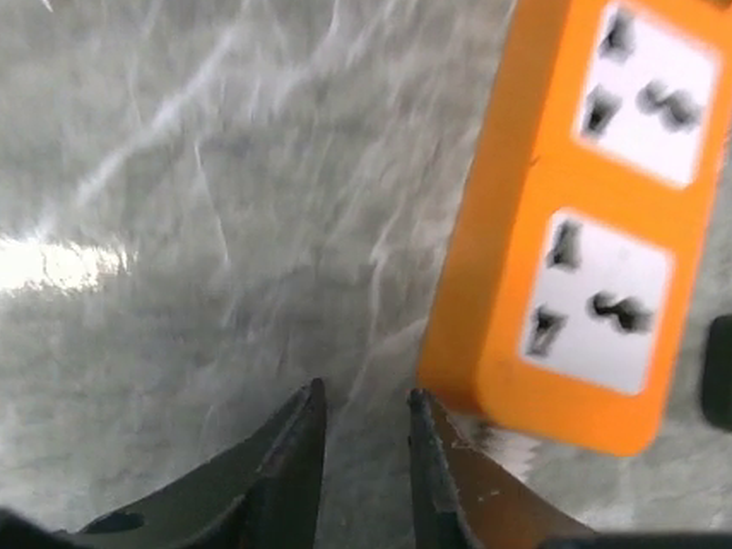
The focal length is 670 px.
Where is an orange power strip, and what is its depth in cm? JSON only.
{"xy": [568, 277], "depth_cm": 14.4}
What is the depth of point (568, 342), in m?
0.143
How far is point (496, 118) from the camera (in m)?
0.163
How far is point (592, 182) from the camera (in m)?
0.146
